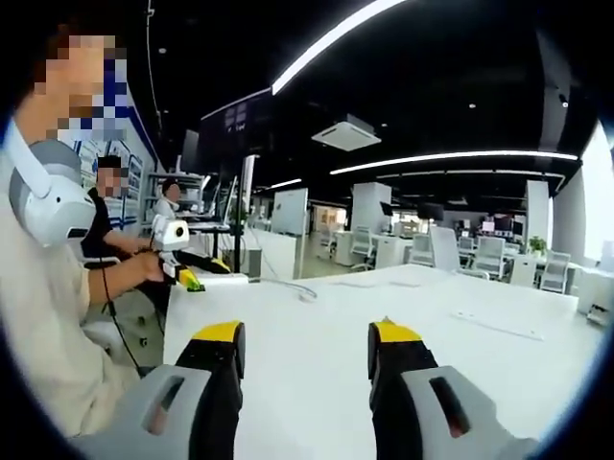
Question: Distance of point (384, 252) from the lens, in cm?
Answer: 357

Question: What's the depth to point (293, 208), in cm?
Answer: 272

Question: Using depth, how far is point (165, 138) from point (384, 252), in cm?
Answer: 547

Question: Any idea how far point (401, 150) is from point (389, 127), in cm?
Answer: 94

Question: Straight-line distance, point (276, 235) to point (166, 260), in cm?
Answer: 205

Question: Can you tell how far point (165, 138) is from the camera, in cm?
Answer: 355

